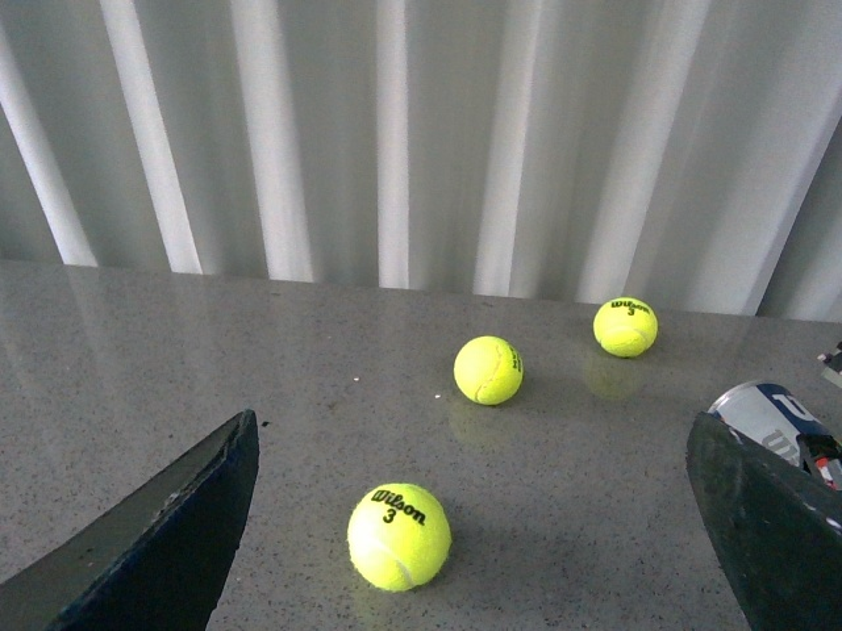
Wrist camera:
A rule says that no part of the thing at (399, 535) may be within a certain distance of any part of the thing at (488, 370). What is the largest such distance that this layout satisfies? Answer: 0.15 m
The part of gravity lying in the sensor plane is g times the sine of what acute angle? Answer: 60°
